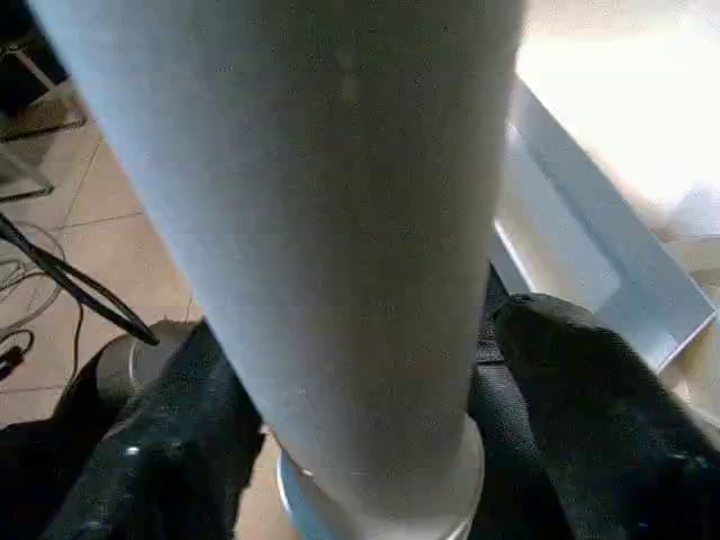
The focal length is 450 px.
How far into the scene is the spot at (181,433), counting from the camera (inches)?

2.4 in.

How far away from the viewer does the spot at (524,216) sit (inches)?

8.1 in.

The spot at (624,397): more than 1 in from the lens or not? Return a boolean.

True

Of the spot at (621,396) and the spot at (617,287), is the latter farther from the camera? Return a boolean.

True

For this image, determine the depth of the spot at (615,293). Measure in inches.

7.0 in.

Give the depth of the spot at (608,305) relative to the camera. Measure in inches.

6.9 in.

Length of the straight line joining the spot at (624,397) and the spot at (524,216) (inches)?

6.0 in.

